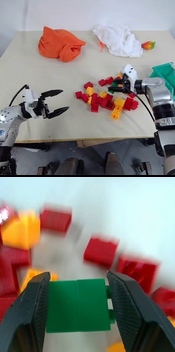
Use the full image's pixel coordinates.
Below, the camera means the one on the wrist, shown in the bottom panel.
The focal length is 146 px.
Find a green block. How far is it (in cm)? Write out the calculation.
Location: (79, 304)
Edge pixels: (78, 279), (80, 331)
Apparent span = √((80 − 78)² + (331 − 279)²) = 52 px
Physical span ≈ 3.2 cm
Distance = focal length × physical span ÷ apparent span = 146 × 3.2 ÷ 52 = 9.0 cm
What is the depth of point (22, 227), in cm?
14.5
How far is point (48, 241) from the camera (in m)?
0.178
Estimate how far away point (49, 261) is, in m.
0.165
